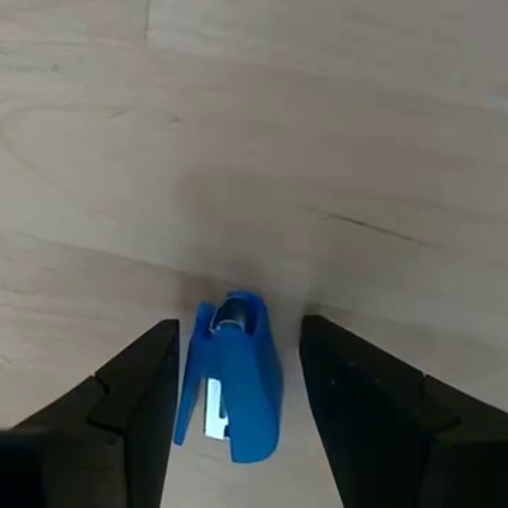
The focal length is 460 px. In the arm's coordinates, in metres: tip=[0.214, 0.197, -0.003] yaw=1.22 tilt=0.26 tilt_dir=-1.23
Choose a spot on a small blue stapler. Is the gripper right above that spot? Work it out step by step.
Small blue stapler: at (230, 378)
Where the gripper would land: (239, 333)
Offset right in the image ≈ 0.000 m
Offset up in the image ≈ -0.001 m
Image right, in the arm's axes = (cos(yaw), sin(yaw)) = (cos(1.22), sin(1.22)) = (0.344, 0.939)
Image up, in the arm's axes = (-sin(yaw), cos(yaw)) = (-0.939, 0.344)
Move = offset right * image right + offset up * image up = 0.000 * (0.344, 0.939) + (-0.001) * (-0.939, 0.344) = (0.001, 0.000) m
Goal = tip + move = (0.214, 0.197) + (0.001, 0.000) = (0.215, 0.197) m
Length of the move = sqrt(0.001^2 + 0.000^2) = 0.001 m
Lined up (within 0.02 m)? 0.001 < 0.02, so yes
